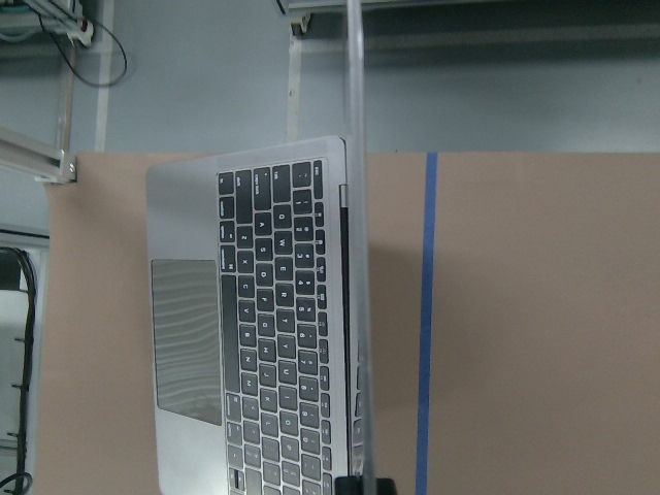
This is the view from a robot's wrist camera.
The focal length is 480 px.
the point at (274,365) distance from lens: 0.4 meters
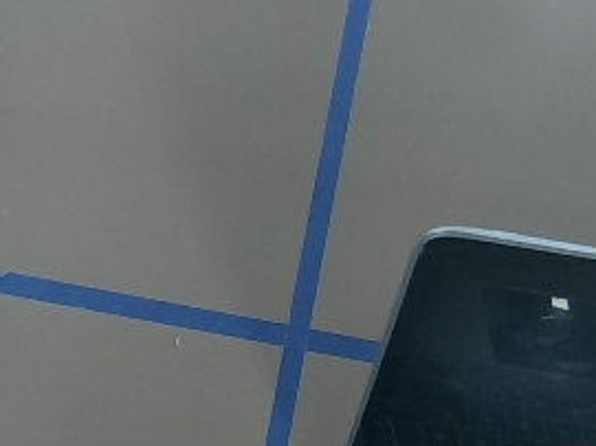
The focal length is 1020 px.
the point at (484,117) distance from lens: 0.5 meters
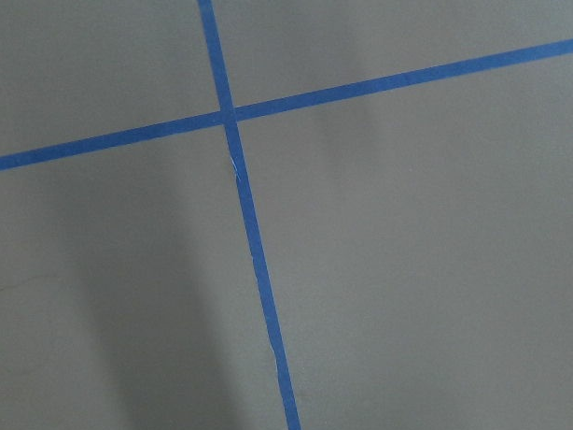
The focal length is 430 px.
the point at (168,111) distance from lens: 0.3 meters
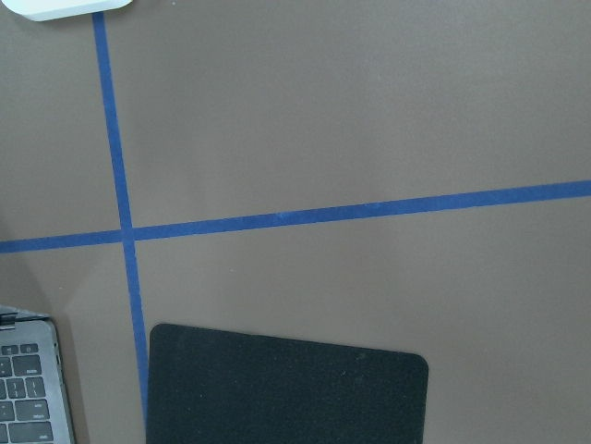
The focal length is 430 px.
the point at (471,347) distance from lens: 0.3 meters
